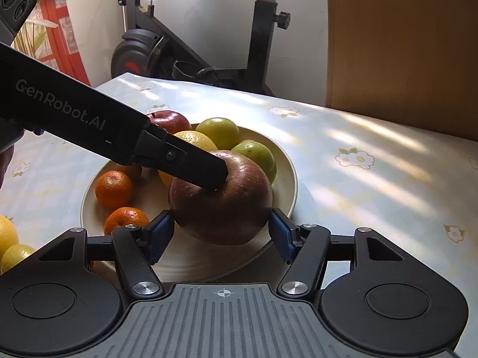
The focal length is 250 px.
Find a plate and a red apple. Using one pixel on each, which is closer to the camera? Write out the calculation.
Plate: pixel (188, 259), depth ≈ 17.1 cm
Red apple: pixel (229, 215), depth ≈ 11.9 cm
Comparison: 11.9 < 17.1
Answer: red apple
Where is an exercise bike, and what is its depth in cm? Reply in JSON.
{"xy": [149, 50], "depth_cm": 93.5}
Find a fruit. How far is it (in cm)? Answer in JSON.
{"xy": [222, 131], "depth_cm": 24.5}
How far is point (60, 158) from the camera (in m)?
0.33
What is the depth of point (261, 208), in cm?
12.5
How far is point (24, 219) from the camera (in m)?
0.23
